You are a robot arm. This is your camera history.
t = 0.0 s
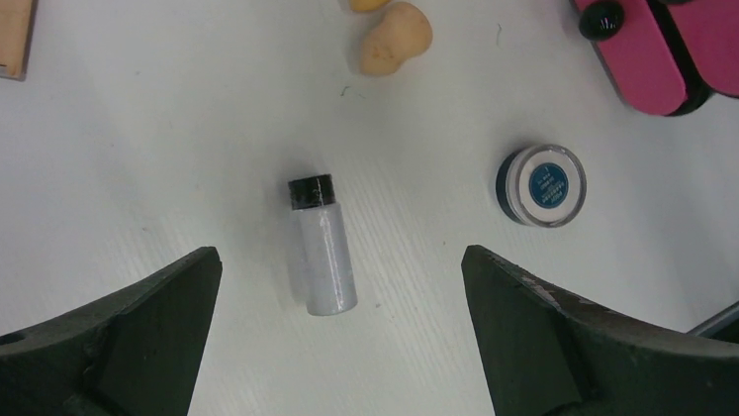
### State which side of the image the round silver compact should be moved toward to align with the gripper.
left

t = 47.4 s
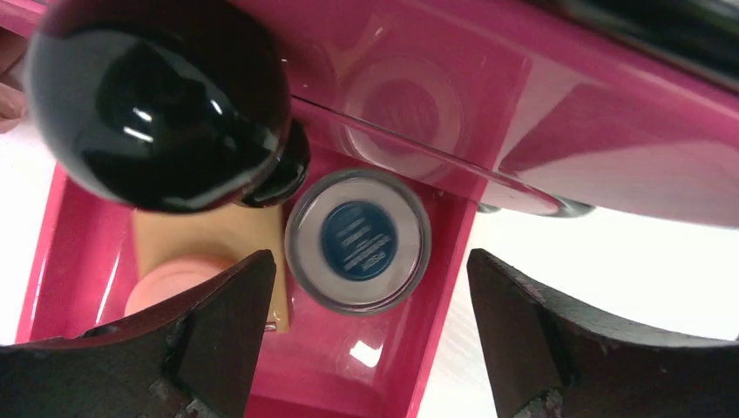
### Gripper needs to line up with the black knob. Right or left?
left

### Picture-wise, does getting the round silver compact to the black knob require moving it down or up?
up

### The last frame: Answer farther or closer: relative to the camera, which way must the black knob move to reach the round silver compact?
farther

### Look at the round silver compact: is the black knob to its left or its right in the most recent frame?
left

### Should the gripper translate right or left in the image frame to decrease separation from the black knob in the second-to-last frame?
right

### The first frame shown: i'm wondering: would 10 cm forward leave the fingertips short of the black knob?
yes

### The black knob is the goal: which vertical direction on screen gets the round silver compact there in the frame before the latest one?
up

